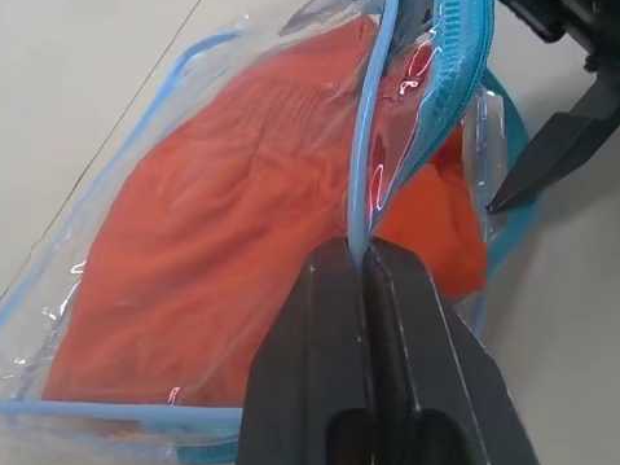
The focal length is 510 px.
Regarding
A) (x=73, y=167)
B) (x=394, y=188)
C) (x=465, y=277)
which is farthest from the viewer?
(x=73, y=167)

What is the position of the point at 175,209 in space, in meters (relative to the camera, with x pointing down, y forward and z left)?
(-0.008, 0.173, 0.045)

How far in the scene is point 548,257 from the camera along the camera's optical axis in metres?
0.197

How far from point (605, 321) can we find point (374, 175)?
0.407 ft

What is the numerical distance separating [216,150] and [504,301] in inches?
4.73

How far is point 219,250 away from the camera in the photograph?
154 mm

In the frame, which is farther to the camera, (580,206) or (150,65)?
(150,65)

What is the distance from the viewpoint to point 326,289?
0.073 m

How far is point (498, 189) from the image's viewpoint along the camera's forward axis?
7.51 inches

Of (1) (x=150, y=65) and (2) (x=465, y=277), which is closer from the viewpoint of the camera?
(2) (x=465, y=277)

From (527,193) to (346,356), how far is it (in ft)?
0.476

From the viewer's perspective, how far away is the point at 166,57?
388 mm

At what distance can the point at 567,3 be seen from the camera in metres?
0.172

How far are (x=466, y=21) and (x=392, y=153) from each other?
0.035 meters

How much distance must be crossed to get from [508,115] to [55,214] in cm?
26.7

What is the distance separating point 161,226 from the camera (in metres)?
0.173

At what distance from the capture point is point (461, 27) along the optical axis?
110 mm

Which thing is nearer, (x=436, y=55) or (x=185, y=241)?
(x=436, y=55)

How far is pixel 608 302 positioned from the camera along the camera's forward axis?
0.592ft

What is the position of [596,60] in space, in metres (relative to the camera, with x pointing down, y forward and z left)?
(-0.063, 0.181, -0.105)

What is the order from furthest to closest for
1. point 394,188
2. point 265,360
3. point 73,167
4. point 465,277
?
point 73,167
point 465,277
point 394,188
point 265,360

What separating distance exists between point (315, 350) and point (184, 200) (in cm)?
11.9

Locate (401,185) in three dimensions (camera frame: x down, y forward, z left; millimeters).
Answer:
(-10, 104, -19)
